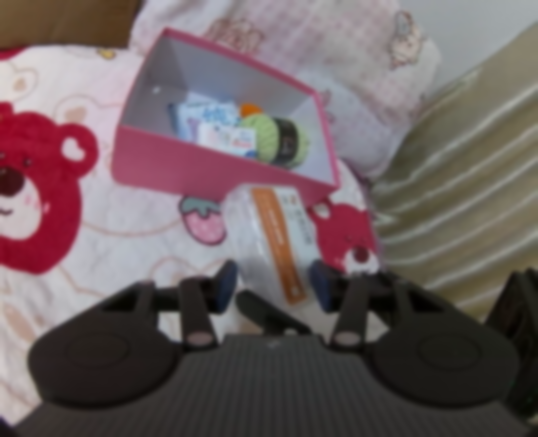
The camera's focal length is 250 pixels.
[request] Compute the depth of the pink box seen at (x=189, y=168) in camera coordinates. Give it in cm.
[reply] 26.4
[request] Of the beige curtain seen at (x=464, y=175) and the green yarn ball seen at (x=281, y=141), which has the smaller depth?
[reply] green yarn ball
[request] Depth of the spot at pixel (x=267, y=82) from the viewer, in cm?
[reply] 39.4
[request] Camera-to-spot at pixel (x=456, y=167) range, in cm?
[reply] 66.4
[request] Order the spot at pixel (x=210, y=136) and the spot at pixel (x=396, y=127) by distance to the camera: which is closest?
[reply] spot at pixel (x=210, y=136)
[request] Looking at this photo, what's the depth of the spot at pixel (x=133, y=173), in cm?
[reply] 25.6
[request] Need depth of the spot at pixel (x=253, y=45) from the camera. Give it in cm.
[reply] 37.9
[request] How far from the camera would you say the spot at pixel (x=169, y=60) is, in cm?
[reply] 32.4
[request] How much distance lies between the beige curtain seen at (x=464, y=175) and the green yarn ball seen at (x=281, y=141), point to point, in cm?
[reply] 67.8
